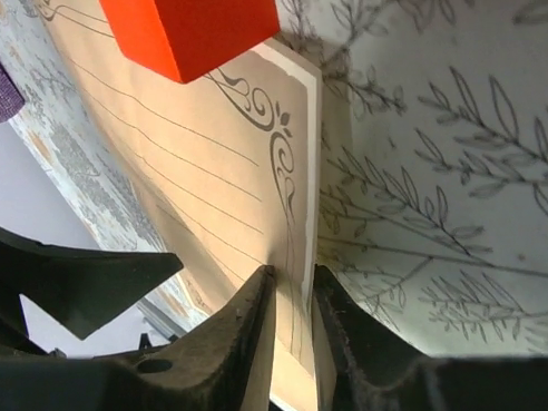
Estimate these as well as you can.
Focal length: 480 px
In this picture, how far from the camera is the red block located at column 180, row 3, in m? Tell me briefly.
0.083 metres from the camera.
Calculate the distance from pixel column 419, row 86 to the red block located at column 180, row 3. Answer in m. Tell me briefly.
About 0.043 metres apart.
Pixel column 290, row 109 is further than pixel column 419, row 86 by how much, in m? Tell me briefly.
Just about 0.028 metres.
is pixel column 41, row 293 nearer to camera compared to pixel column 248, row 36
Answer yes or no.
No.
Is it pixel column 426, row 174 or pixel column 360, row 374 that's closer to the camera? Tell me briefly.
Looks like pixel column 360, row 374.
